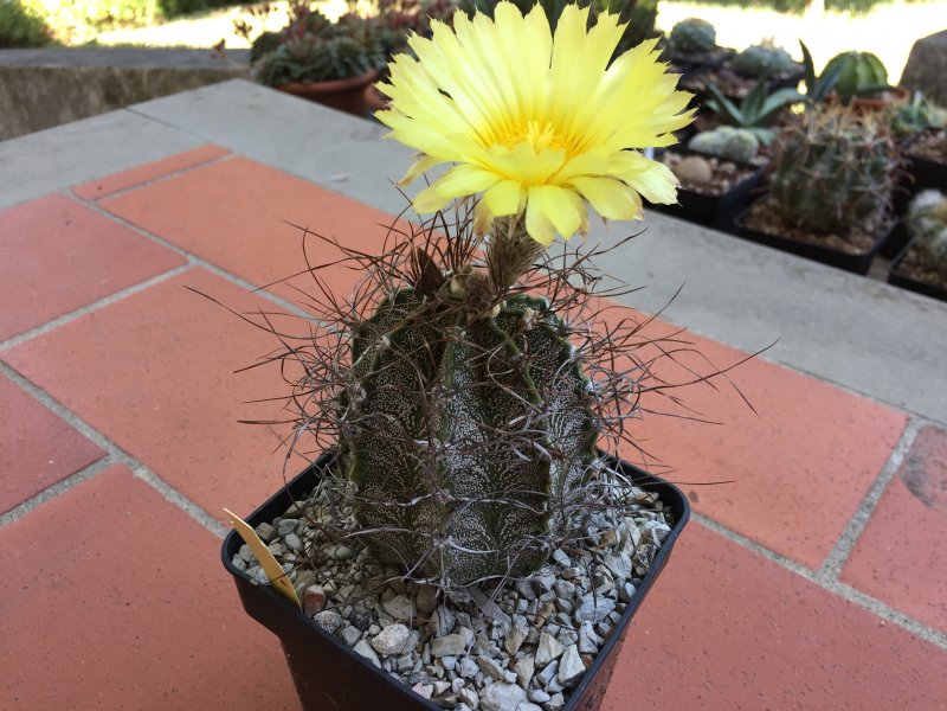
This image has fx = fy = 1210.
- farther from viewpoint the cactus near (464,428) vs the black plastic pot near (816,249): black plastic pot
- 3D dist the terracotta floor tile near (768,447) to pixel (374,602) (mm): 237
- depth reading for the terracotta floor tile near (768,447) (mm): 578
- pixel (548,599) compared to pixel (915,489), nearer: pixel (548,599)
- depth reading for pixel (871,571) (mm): 528
